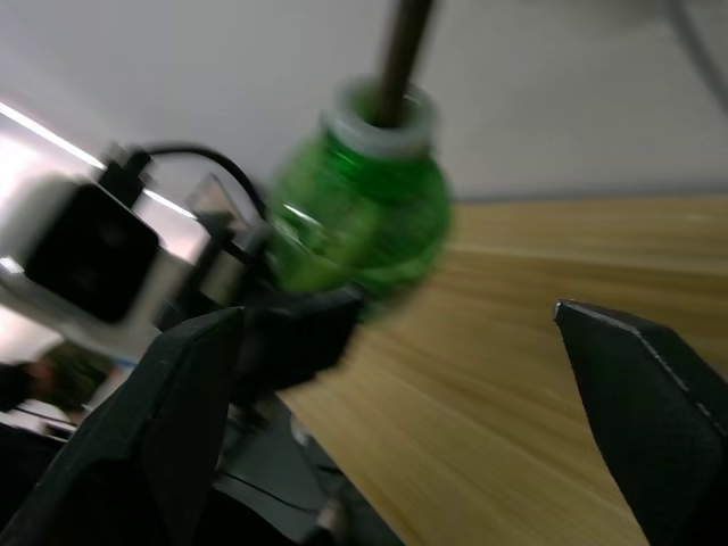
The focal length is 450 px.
The camera sees the spot at <697, 433> at a depth of 6 centimetres.
Between the spot at <499, 315> and the spot at <679, 357>, the more distant from the lens is the spot at <499, 315>.
The camera depth at the spot at <617, 461> is 8 centimetres.
The image puts the spot at <717, 156> at a depth of 26 centimetres.
Between the spot at <679, 357> and the spot at <316, 371>, the distance is 12 centimetres.
Between the spot at <708, 39> and the spot at <316, 371>, the greater distance from the camera belongs to the spot at <708, 39>.
